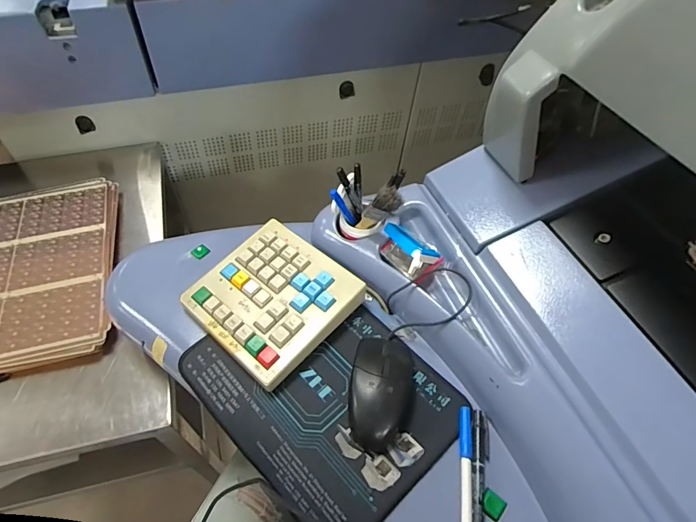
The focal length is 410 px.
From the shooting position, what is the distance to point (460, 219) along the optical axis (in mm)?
497

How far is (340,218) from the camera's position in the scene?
53.0cm

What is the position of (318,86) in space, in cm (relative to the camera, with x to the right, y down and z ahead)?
(-6.5, -36.3, 86.0)

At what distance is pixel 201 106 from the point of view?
810 mm

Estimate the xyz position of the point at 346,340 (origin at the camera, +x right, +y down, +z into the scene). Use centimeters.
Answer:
(-0.3, 9.0, 47.5)

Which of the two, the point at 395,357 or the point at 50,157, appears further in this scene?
the point at 50,157

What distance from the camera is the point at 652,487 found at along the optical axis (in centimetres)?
33.9

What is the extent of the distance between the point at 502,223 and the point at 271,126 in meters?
0.619

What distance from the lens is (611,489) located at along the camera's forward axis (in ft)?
1.149

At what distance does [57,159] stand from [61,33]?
0.275 metres

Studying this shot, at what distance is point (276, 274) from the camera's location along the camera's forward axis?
1.594 feet

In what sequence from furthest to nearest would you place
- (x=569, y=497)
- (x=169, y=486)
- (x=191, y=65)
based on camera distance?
(x=169, y=486) → (x=191, y=65) → (x=569, y=497)

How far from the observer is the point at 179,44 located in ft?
2.188

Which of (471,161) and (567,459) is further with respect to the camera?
(471,161)

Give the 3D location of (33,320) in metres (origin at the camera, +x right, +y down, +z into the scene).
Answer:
(-0.453, 0.086, 0.552)

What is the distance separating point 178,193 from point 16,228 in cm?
37.4

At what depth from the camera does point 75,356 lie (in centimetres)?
54.2

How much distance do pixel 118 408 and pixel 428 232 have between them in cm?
45.6

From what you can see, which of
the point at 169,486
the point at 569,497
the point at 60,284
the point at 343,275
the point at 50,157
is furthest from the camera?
the point at 169,486

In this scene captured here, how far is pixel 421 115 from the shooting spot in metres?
1.029

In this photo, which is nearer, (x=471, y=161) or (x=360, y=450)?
(x=360, y=450)

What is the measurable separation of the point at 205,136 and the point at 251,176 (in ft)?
0.537

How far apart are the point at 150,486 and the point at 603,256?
1061 mm
